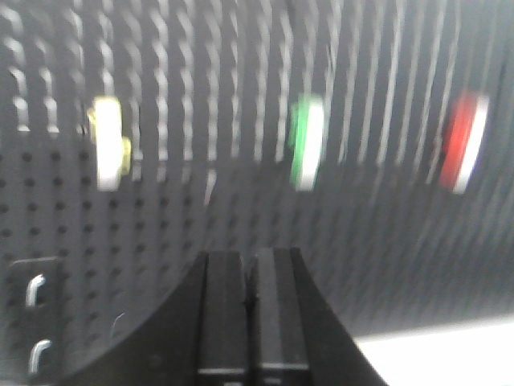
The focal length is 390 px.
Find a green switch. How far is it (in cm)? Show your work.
Location: (307, 142)
Opposite edges: (301, 191), (308, 94)
Apparent size = sqrt((308 - 301)^2 + (191 - 94)^2) = 97 px
True size ≈ 7.5 cm
Distance = focal length * true size / apparent size = 390 * 7.5 / 97 = 30.2 cm
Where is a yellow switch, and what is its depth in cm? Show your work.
Location: (108, 142)
Opposite edges: (105, 96), (117, 188)
Apparent size = sqrt((117 - 105)^2 + (188 - 96)^2) = 93 px
True size ≈ 6.0 cm
Distance = focal length * true size / apparent size = 390 * 6.0 / 93 = 25.2 cm
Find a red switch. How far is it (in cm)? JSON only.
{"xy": [463, 144], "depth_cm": 33.2}
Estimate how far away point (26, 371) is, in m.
0.28
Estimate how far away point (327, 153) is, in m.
0.31
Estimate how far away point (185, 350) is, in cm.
7.0
